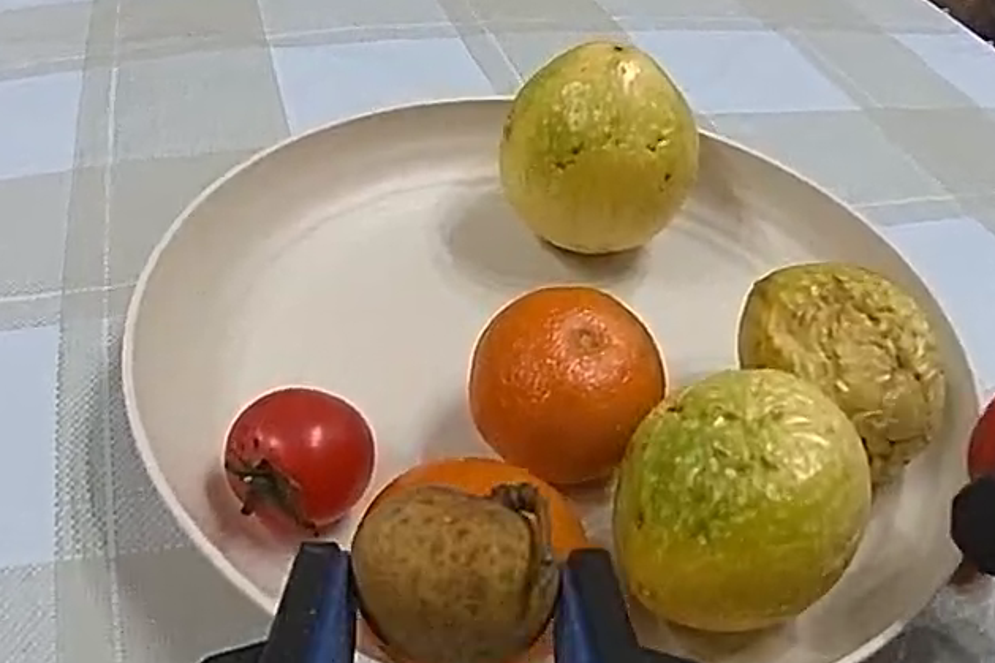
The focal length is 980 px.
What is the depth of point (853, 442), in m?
0.208
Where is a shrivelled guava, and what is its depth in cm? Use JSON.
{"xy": [847, 367], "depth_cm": 23.8}
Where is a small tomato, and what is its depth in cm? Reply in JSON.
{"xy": [301, 454], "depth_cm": 23.0}
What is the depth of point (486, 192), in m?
0.360
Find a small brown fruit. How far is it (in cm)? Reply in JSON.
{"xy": [456, 589], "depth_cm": 11.8}
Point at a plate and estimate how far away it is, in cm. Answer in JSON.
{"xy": [321, 265], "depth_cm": 31.7}
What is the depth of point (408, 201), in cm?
35.0
